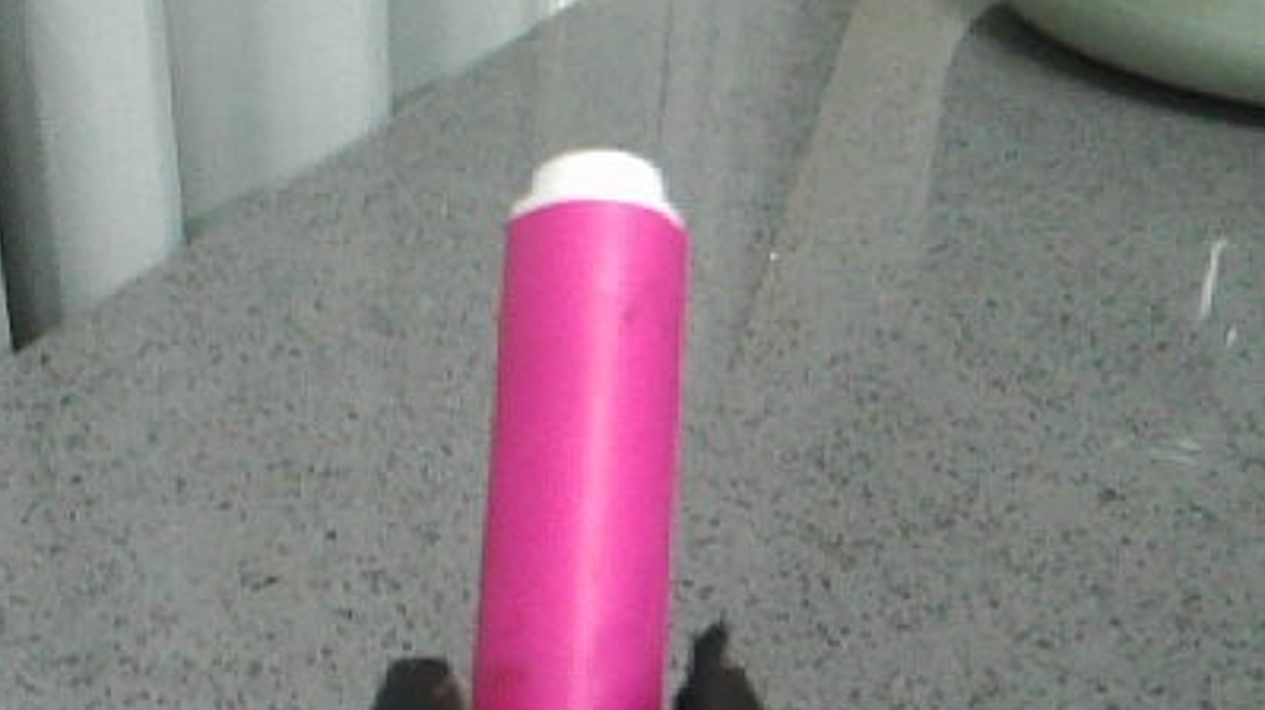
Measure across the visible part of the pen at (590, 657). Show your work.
Physical size ≈ 1.4 cm
Edges: (476, 651), (666, 662)
Size in pixels = √((666 − 476)² + (662 − 651)²) = 190 px
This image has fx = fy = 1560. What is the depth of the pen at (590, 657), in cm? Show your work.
Distance = focal length × physical size ÷ size in pixels = 1560 × 1.4 ÷ 190 = 11.5 cm
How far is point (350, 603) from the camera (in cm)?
32.9
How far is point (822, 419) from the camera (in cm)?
39.5
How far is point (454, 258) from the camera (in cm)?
45.6
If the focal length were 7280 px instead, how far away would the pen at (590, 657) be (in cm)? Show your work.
Distance = focal length × physical size ÷ size in pixels = 7280 × 1.4 ÷ 190 = 53.6 cm
